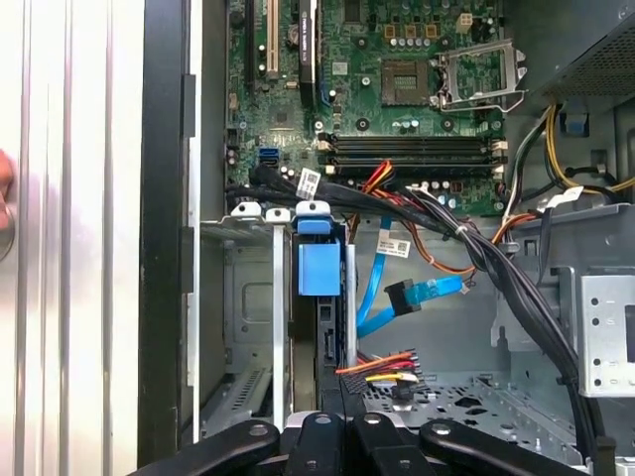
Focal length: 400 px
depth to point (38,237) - 36.1 centimetres.
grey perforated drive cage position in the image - (248,316)
